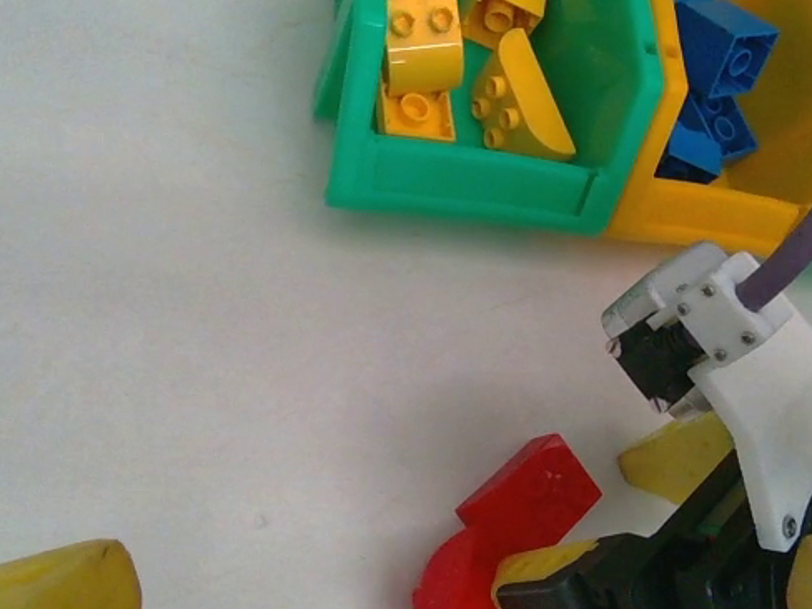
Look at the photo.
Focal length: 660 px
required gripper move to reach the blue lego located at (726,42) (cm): right by 12.6, up by 6.1 and forward by 26.7
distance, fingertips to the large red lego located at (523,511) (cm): 15.6
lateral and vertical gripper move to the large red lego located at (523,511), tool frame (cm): right by 2.4 and down by 9.5
